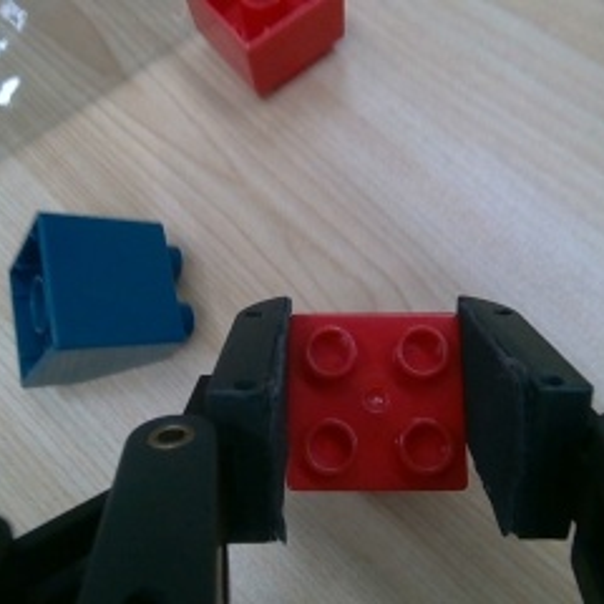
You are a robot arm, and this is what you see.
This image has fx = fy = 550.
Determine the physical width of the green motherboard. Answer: The camera can't see the green motherboard from here.
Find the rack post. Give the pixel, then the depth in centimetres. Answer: I don't see the rack post anywhere in the frame.
